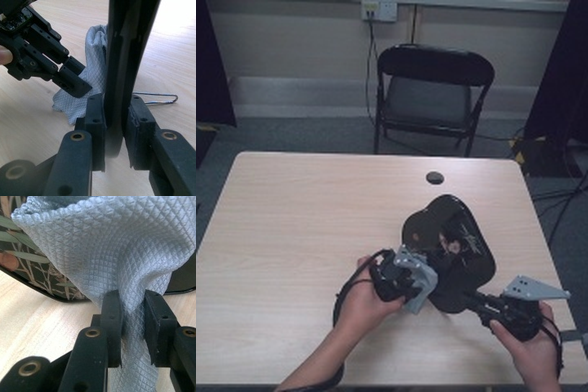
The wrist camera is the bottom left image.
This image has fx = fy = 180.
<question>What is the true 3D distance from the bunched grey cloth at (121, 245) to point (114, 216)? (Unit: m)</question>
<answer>0.016 meters.</answer>
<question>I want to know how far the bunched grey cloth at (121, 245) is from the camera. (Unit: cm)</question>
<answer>8.1 centimeters.</answer>
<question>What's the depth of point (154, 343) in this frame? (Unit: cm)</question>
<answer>7.4 centimeters.</answer>
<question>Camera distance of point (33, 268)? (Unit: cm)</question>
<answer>10.2 centimeters.</answer>
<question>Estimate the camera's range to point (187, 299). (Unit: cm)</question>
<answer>14.4 centimeters.</answer>
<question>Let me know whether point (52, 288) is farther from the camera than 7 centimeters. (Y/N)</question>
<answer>Y.</answer>
